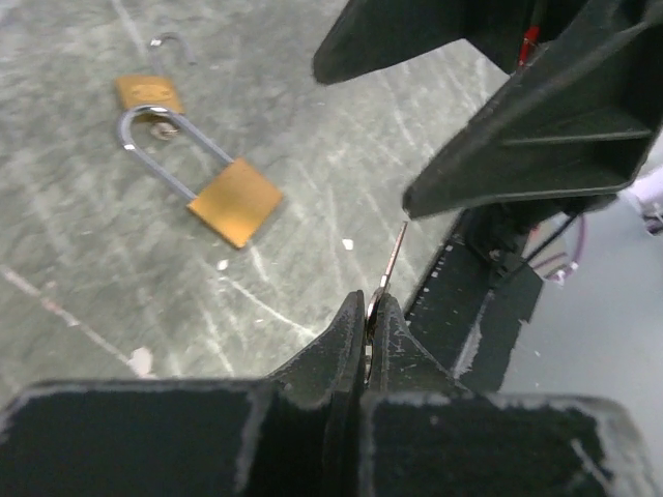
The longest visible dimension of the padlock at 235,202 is 119 mm.
